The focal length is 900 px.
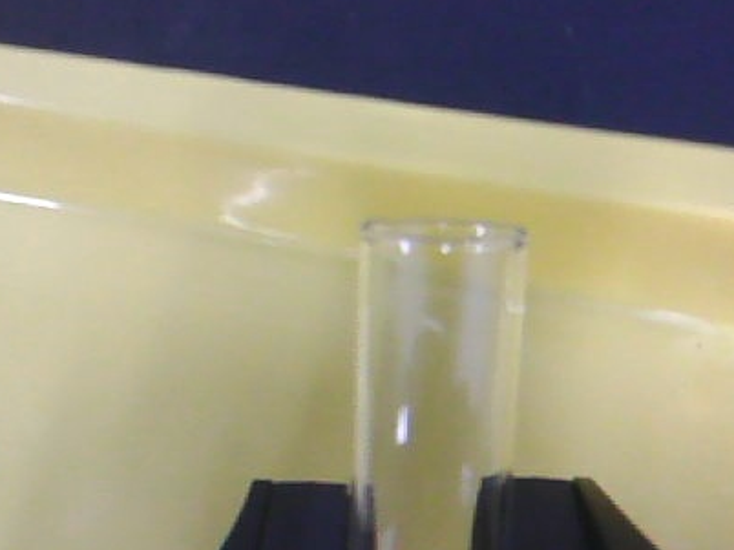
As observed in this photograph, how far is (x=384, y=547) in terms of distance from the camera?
0.348ft

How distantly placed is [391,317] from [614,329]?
0.241ft

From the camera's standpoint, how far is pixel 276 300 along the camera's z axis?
201 mm

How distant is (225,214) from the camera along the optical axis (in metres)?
0.203

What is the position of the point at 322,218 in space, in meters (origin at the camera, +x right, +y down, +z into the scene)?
(-0.009, -0.012, 0.191)

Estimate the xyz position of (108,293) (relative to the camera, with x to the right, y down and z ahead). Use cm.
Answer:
(-5.9, 0.4, 21.2)

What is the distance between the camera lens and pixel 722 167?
156mm

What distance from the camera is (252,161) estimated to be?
182 mm

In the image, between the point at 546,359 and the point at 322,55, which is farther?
the point at 322,55

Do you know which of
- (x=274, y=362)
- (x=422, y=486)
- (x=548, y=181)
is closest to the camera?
(x=422, y=486)

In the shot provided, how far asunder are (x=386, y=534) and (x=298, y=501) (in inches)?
0.44

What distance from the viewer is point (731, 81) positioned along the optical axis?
0.650 ft

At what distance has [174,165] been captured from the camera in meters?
0.193

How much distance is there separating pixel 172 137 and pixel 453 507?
0.347 ft

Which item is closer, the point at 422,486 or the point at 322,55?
the point at 422,486

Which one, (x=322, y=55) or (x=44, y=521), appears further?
(x=322, y=55)

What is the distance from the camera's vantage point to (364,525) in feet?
0.336

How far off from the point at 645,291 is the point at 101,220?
4.95 inches

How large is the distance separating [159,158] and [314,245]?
0.037 metres

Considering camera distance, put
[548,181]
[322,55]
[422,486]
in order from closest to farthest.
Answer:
[422,486] → [548,181] → [322,55]

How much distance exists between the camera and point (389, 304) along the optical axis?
12.2 cm

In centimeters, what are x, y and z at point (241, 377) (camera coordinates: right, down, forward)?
(-2.7, 2.2, 19.7)

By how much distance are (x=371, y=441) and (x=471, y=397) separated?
0.57 inches
